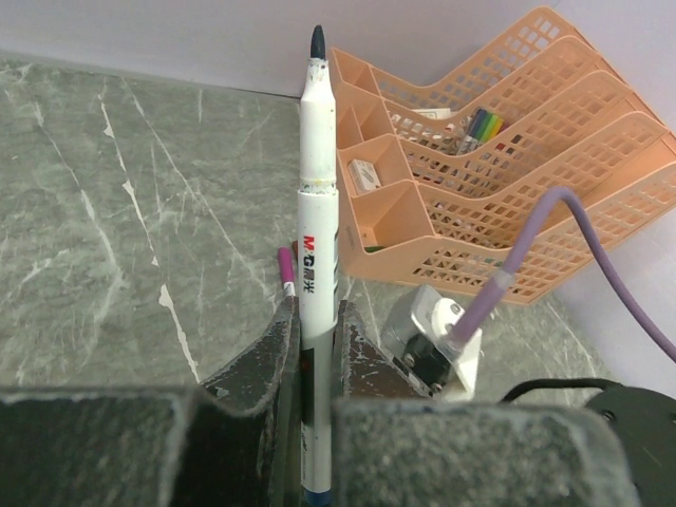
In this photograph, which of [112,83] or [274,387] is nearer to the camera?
[274,387]

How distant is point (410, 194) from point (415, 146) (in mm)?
100

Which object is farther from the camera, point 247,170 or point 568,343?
point 568,343

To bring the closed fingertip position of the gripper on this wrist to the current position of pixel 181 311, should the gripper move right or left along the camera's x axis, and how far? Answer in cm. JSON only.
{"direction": "left", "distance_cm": 12.6}

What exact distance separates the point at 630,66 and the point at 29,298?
0.810 metres

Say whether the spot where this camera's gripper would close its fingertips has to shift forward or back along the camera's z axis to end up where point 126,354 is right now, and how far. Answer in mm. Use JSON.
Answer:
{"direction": "forward", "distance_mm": 186}

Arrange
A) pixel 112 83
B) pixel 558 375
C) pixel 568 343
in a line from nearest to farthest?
1. pixel 112 83
2. pixel 558 375
3. pixel 568 343

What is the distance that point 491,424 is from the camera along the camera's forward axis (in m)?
0.033

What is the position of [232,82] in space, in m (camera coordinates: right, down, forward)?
(-0.143, -0.232, 0.623)

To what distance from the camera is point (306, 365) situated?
11.0 cm

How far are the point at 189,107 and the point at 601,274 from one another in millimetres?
665

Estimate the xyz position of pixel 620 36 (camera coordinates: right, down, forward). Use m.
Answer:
(0.429, -0.330, 0.680)

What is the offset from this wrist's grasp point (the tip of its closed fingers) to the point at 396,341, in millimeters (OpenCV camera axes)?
(32, 24, 69)

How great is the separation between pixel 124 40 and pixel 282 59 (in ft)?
0.668

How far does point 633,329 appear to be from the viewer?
0.700 metres

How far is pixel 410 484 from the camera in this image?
0.030m

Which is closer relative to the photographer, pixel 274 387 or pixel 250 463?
pixel 250 463

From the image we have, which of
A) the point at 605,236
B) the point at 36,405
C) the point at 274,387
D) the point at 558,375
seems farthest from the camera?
the point at 558,375

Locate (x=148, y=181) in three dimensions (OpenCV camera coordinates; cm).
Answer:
(-18.3, -7.0, 44.3)

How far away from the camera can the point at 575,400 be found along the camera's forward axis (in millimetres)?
584

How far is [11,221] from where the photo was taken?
350 millimetres

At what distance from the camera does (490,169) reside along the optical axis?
0.648 meters

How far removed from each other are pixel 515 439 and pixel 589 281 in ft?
2.690

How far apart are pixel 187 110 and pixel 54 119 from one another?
0.478 ft

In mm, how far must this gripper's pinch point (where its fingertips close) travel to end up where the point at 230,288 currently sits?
283

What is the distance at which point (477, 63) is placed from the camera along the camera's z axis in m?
0.690

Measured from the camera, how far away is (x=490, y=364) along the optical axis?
0.539m
